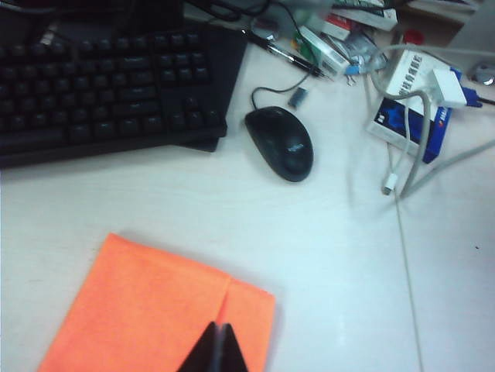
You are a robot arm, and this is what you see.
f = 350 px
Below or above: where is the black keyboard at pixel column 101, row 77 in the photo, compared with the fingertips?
above
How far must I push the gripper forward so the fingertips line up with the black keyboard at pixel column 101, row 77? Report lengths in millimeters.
328 millimeters
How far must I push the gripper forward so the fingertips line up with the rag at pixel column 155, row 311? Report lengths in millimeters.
157 millimeters
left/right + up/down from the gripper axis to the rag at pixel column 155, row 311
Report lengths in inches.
left 3.2 inches, then down 6.7 inches
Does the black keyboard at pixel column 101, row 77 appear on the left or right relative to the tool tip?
left
